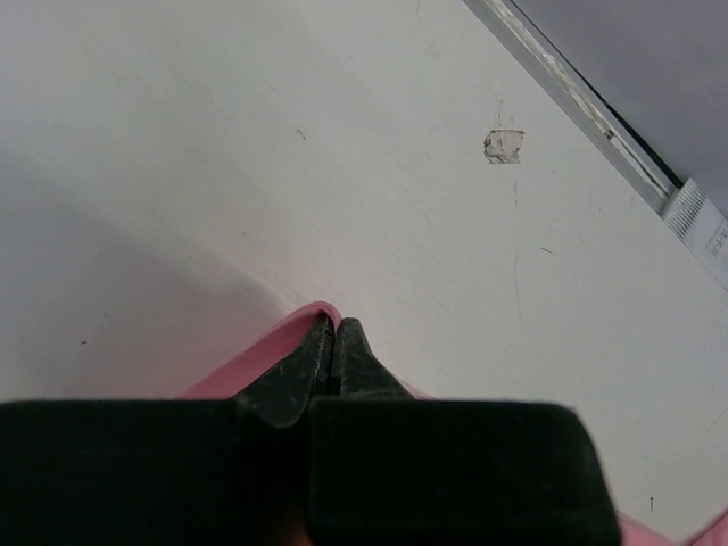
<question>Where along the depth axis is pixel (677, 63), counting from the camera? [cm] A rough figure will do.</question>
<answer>~27 centimetres</answer>
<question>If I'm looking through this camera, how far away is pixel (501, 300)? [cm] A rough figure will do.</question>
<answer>~26 centimetres</answer>
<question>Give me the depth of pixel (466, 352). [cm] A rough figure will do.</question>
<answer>~25 centimetres</answer>
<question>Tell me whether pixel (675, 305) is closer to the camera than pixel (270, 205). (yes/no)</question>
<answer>no</answer>
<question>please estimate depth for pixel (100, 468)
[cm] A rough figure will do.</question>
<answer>~3 centimetres</answer>
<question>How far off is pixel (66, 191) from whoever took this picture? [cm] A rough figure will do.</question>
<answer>~19 centimetres</answer>
